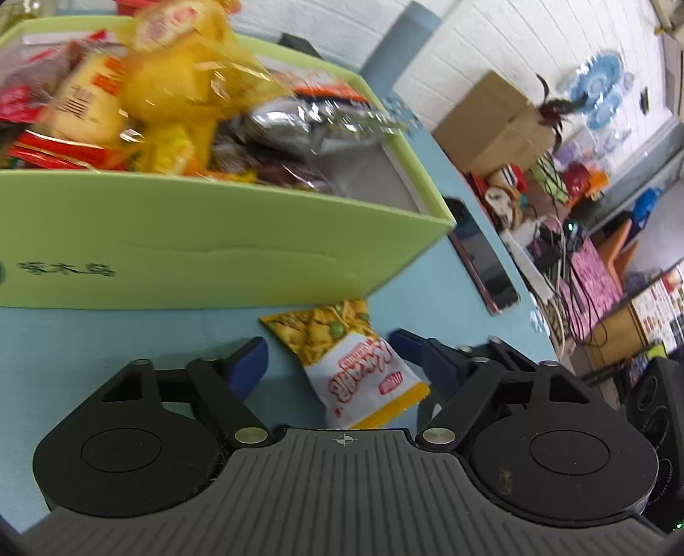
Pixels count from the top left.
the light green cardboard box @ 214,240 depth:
4 inches
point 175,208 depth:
3 inches
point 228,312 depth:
7 inches
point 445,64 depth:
24 inches
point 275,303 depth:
7 inches
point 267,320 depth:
7 inches
